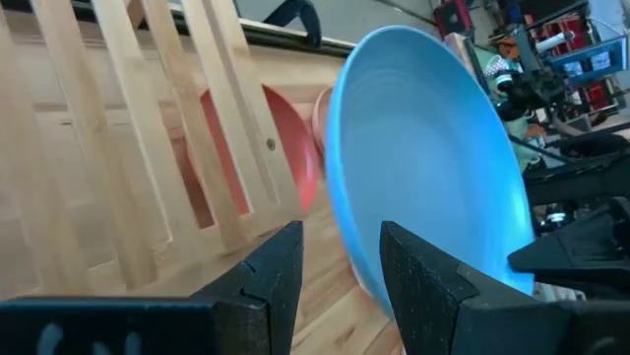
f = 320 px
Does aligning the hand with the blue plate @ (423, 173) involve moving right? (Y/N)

Y

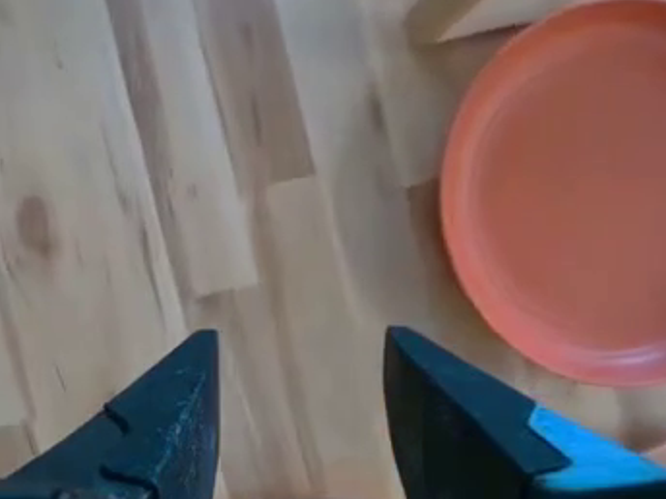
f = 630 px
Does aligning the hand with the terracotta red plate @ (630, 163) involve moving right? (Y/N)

Y

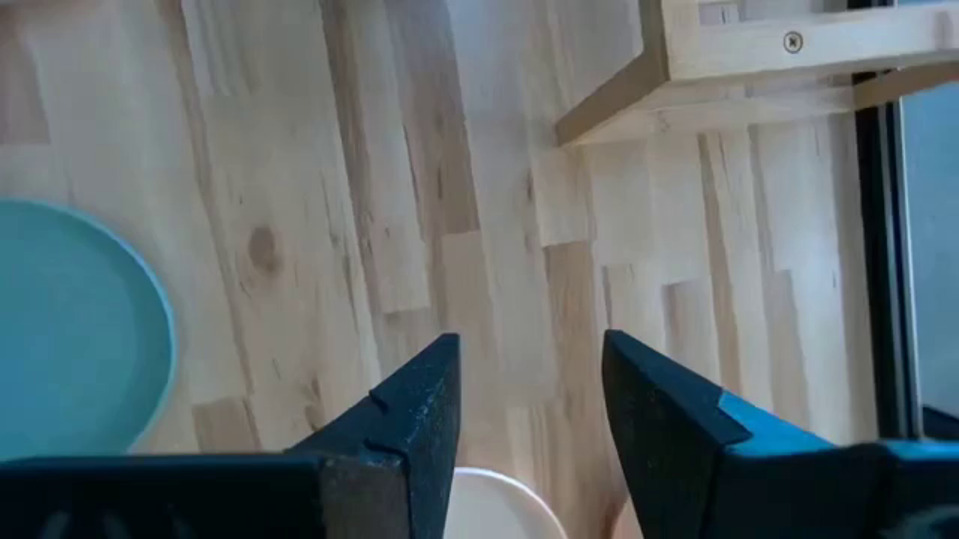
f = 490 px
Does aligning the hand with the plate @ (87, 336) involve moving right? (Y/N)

N

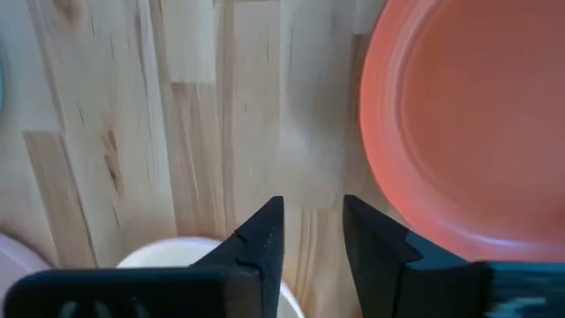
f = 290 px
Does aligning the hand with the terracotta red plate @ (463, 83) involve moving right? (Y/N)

Y

